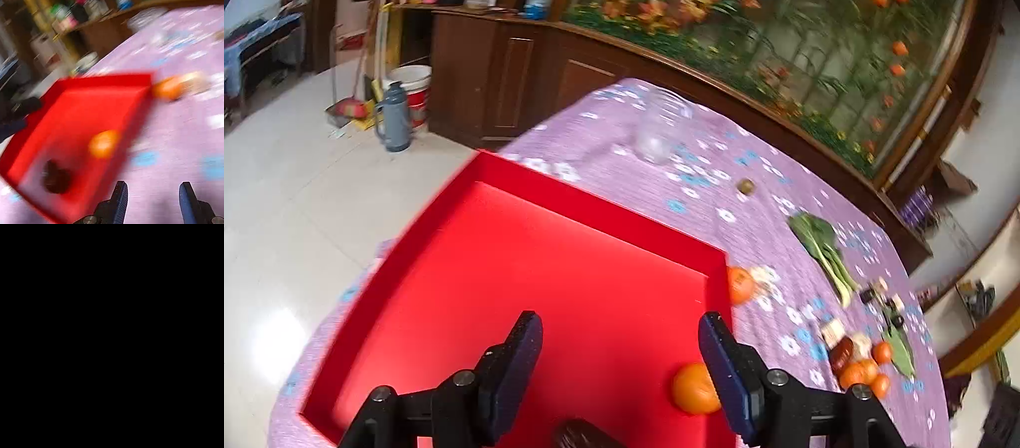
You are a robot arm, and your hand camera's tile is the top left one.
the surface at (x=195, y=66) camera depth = 285 mm
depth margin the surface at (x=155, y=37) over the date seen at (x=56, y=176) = 247 mm
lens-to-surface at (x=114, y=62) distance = 428 mm
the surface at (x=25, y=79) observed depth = 3597 mm
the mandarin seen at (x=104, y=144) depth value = 197 mm
